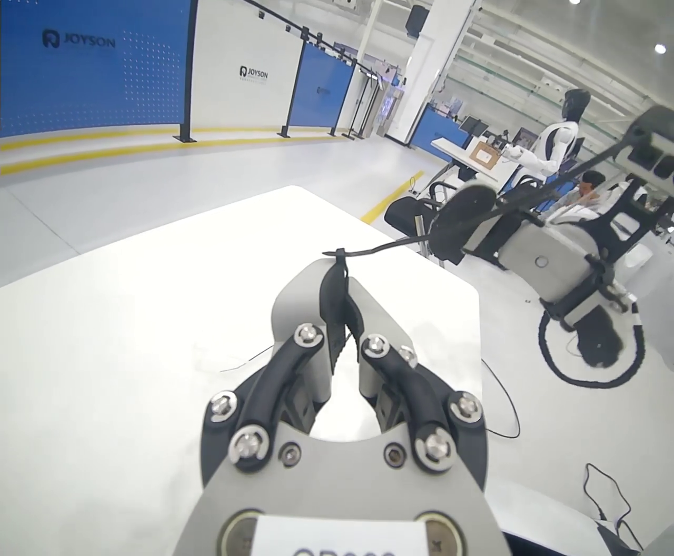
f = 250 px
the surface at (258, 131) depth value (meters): 2.717
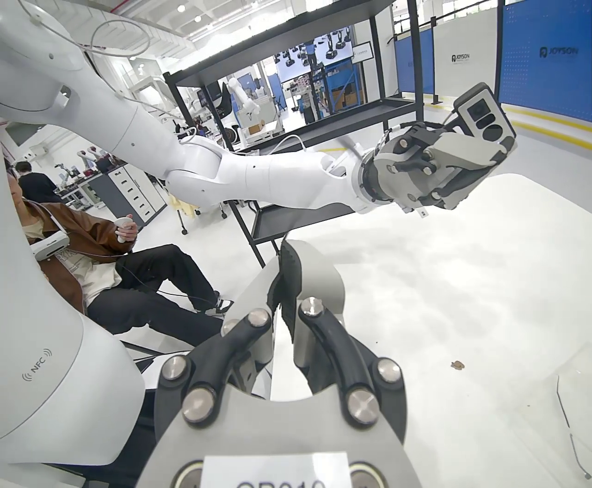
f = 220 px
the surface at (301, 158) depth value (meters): 0.359
